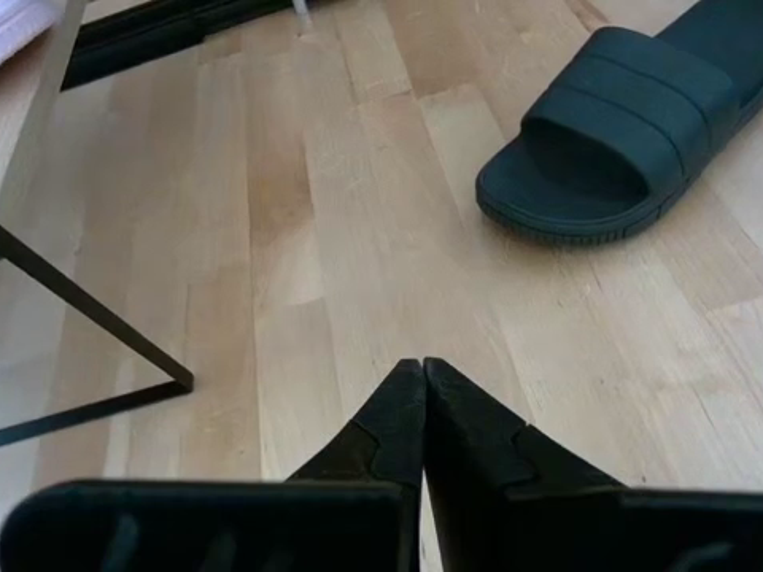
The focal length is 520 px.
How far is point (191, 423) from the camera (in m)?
0.290
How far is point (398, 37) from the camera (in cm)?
44.8
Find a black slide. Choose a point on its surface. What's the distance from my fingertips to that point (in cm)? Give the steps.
Where the fingertips would meet: at (422, 381), depth ≈ 11.0 cm
Black slide: at (650, 100), depth ≈ 26.3 cm
Ahead = object depth - fingertip depth = 26.3 - 11.0 = 15.3 cm
Right of the fingertips ≈ 13.2 cm
Down from the fingertips ≈ -11.8 cm
Distance = √(ahead² + right² + down²) = √(15.3² + 13.2² + (-11.8)²) = 23.4 cm
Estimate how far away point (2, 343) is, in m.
0.358
